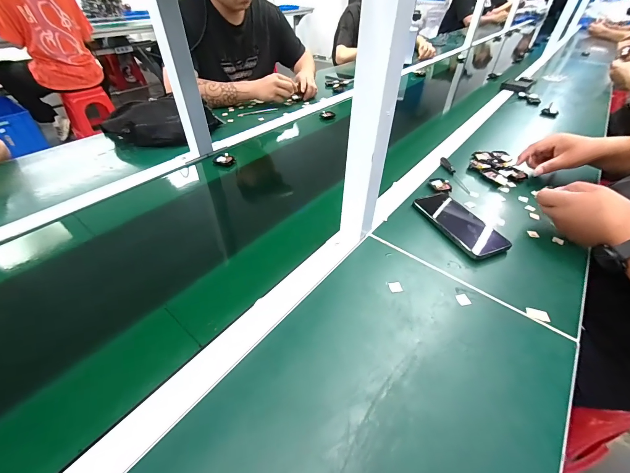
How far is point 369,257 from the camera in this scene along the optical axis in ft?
1.451

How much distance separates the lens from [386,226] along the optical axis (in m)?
0.499

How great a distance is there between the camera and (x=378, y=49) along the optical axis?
0.962ft

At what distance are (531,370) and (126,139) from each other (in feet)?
3.055

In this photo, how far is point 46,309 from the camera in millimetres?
745

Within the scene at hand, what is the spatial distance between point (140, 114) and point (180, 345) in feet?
2.308

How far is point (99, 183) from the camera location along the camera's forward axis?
0.620 meters

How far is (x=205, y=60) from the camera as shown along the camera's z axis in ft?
3.214

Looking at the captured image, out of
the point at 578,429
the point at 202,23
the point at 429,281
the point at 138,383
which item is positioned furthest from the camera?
the point at 202,23

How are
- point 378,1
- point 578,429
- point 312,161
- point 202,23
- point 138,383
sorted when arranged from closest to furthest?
point 378,1, point 138,383, point 578,429, point 202,23, point 312,161

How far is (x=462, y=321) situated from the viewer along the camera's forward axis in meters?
0.365

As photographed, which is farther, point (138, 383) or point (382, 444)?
point (138, 383)

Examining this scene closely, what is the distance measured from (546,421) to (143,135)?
0.890 metres

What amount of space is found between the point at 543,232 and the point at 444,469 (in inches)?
17.14

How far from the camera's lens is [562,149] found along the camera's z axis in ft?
1.914

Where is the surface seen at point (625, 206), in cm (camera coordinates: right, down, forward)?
(44.7, -4.3, 40.7)

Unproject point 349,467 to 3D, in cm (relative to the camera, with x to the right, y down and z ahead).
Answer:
(3.1, 21.2, 26.0)

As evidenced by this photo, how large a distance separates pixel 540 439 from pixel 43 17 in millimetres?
2958

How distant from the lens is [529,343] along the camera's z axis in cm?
34.0

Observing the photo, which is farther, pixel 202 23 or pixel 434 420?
pixel 202 23

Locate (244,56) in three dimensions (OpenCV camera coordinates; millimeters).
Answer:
(-260, -663, 1044)

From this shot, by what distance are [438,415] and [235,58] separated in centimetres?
118.5

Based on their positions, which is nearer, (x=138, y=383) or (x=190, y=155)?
(x=138, y=383)
